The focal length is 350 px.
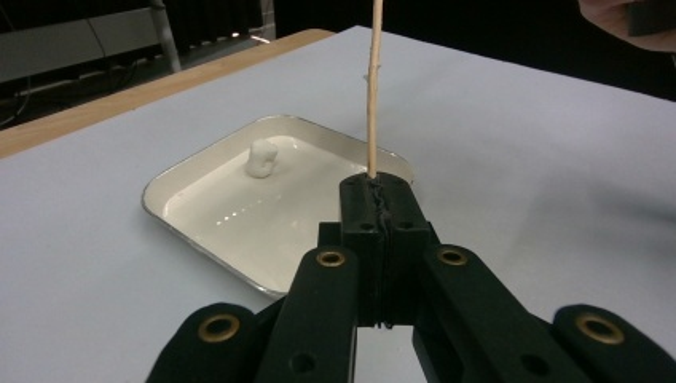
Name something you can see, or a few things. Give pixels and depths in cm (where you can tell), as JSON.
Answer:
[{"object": "thin wooden skewer", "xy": [372, 96]}, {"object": "white tray", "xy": [263, 219], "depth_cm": 23.9}]

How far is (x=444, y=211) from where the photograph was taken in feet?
0.829

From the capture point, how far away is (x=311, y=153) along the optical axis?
0.984 feet

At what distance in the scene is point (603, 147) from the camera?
0.326 meters

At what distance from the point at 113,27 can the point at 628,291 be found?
1.855 m

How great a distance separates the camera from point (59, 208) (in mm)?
244

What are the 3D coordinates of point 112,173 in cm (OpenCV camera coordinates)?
(-18.1, -1.5, 27.5)

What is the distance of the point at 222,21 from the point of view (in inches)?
89.58

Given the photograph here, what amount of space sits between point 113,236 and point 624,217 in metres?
0.360

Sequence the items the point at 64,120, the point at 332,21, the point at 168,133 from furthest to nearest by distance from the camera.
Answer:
1. the point at 332,21
2. the point at 64,120
3. the point at 168,133

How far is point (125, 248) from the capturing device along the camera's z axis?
21.9 cm

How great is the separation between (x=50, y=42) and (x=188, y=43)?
0.909 metres

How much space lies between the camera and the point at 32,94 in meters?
1.643

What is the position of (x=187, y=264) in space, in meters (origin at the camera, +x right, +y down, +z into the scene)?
(-0.092, 0.044, 0.211)

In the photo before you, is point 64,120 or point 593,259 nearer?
point 593,259

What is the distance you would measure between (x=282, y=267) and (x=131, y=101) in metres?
0.333

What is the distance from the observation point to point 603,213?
0.845 ft

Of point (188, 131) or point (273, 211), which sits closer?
point (273, 211)
